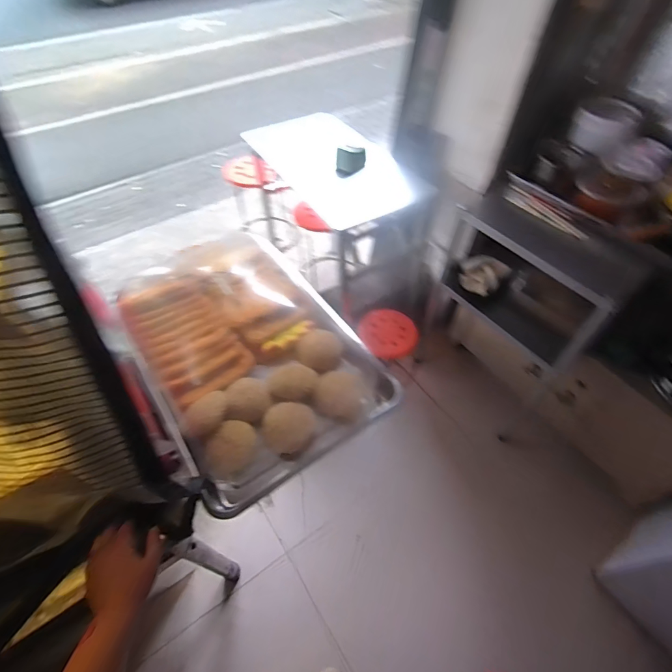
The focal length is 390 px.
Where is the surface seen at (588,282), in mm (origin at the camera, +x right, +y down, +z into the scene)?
(744, -158, 1132)

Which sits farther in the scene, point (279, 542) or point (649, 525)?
point (279, 542)

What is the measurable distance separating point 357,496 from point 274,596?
0.431 meters

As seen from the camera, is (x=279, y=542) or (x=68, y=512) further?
(x=279, y=542)

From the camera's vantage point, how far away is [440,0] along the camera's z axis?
1.130 meters

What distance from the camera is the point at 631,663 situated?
1059mm

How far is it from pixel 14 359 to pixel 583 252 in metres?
1.309

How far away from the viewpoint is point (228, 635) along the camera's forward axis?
46.97 inches

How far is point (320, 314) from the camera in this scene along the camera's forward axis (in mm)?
814

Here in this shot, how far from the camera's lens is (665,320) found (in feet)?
3.733

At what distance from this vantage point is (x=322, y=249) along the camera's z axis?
1969 mm

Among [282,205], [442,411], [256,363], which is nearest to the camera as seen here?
[256,363]

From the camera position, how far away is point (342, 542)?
4.623ft

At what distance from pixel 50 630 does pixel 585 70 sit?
2.060 meters

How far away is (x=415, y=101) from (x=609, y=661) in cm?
184.7

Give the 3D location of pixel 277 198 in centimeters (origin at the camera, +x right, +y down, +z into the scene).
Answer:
(-33.1, -78.1, 218.6)

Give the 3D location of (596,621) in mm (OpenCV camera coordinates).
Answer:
(780, 856, 1155)

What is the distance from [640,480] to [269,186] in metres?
1.900

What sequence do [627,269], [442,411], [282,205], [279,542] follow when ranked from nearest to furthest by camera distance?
[627,269], [279,542], [442,411], [282,205]

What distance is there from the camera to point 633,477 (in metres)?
1.181

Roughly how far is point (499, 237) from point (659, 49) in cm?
72.5

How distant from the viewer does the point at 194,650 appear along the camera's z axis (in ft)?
3.885
